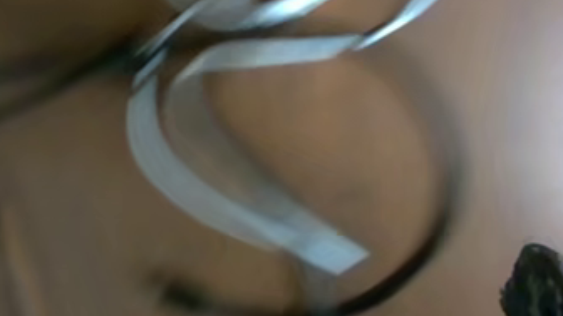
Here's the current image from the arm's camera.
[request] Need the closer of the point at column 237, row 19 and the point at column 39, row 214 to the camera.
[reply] point at column 237, row 19
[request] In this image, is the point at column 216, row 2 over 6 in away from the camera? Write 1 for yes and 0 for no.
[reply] 1
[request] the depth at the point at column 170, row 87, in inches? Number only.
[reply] 8.9
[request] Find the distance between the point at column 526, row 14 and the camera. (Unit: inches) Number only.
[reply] 7.5
